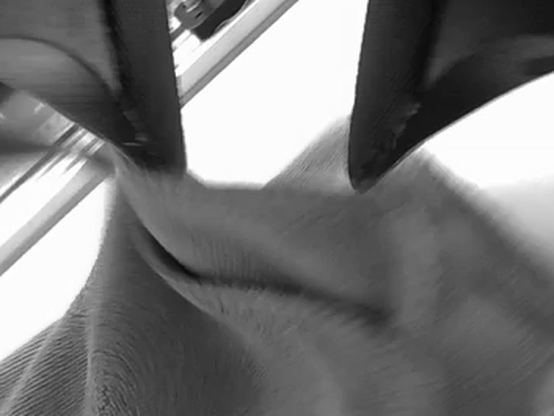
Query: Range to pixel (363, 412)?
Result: 11.7 cm.
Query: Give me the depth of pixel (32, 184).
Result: 38.9 cm.
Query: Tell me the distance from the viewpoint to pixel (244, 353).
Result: 14.1 cm.
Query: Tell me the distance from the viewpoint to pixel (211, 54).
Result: 34.5 cm.
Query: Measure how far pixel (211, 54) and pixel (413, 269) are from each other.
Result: 24.6 cm.
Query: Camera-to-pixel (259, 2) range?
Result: 35.6 cm.
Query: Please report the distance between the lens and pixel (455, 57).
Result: 7.1 cm.
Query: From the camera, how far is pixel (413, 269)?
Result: 12.8 cm.
